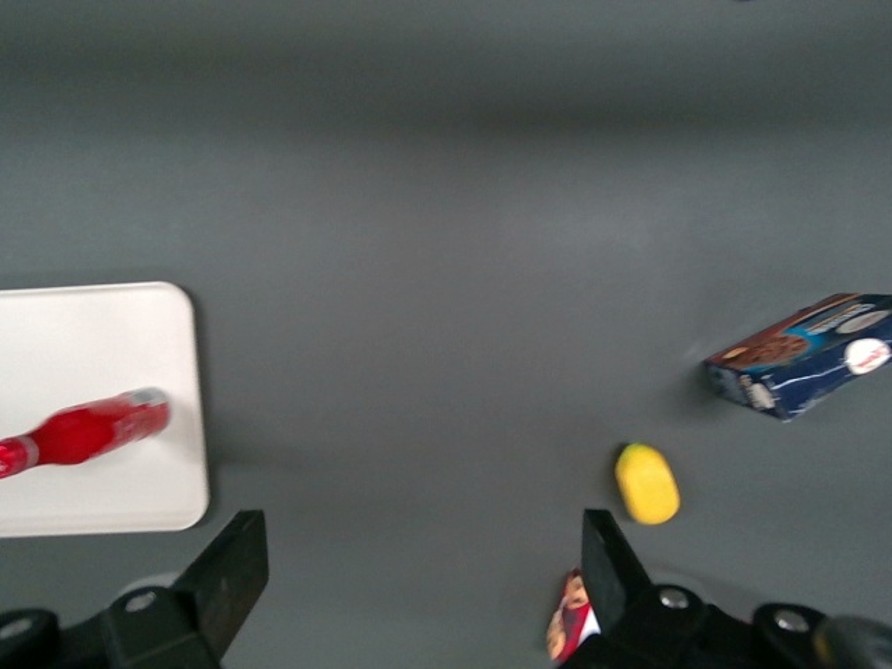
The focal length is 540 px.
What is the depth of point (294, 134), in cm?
56.0
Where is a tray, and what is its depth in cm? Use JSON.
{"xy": [99, 350], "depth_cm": 57.7}
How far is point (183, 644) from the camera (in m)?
0.083
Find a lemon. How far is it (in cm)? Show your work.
Location: (648, 484)
Opposite edges: (633, 443), (659, 523)
Apparent size = √((659 - 633)² + (523 - 443)²) = 84 px
Actual size ≈ 8.1 cm
Depth = focal length × actual size / apparent size = 540 × 8.1 / 84 = 52.1 cm
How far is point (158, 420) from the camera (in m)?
0.556
